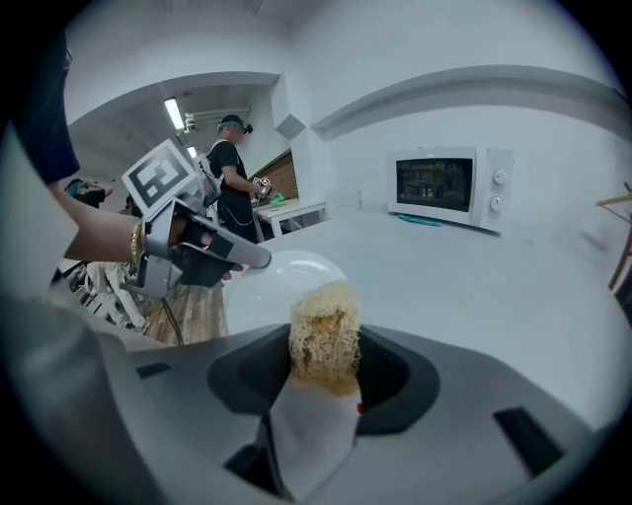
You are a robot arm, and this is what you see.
Q: What's the straight distance from the surface at (253, 234) over to the surface at (249, 147)? No need to be exact. Tell me briefly.
A: roughly 2.8 meters
Q: What's the straight distance from the surface at (365, 201) over to the surface at (365, 303)? No need to be exact. Tell me briefly.
A: roughly 1.2 meters
Q: What's the straight distance from the surface at (294, 181) over to the surface at (304, 118)? No need to be exact. Tell me briefly.
A: roughly 0.9 meters
Q: What is the depth value of the surface at (304, 118)? No need to be exact. Tell me briefly.
A: Approximately 1.1 meters.
Q: The surface at (249, 147): how much farther than the surface at (365, 303)? No need to be exact. Tell me briefly.
A: The surface at (249, 147) sits 2.6 meters further back.
Q: From where this photo was taken, how far away is the surface at (365, 201)? No need to be exact. Tell me briefly.
A: Approximately 1.2 meters.
